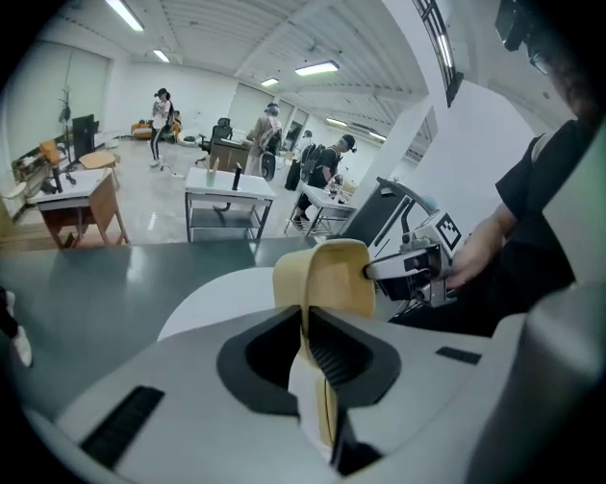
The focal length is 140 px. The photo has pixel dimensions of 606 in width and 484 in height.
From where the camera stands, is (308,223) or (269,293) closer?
(269,293)

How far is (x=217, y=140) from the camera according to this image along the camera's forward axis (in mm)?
2214

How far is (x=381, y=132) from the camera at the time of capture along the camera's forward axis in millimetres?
3759

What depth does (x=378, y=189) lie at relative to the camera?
1315mm

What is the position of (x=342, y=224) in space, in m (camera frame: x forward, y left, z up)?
(2.135, -0.601, 0.268)

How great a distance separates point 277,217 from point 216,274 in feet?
5.164

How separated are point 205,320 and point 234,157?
3.251 m

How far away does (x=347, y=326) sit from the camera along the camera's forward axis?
0.075 meters

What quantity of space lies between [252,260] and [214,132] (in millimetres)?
3041

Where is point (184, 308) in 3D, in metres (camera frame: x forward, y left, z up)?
(0.219, 0.227, -0.129)

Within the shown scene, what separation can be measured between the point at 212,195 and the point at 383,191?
1.465m

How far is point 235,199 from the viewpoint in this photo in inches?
39.84

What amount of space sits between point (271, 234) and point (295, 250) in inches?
22.54

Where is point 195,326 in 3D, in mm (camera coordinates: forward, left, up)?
(208, 195, -156)

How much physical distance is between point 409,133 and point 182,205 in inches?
123.76

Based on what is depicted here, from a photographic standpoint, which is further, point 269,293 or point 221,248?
point 221,248

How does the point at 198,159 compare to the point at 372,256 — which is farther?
the point at 198,159

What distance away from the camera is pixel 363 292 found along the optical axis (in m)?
0.217

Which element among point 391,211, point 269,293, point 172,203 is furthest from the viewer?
point 172,203

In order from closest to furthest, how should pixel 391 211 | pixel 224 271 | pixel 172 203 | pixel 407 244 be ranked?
1. pixel 407 244
2. pixel 224 271
3. pixel 391 211
4. pixel 172 203

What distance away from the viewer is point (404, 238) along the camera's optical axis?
25.6 cm

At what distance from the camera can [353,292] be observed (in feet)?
0.722

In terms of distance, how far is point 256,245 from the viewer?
4.451 feet
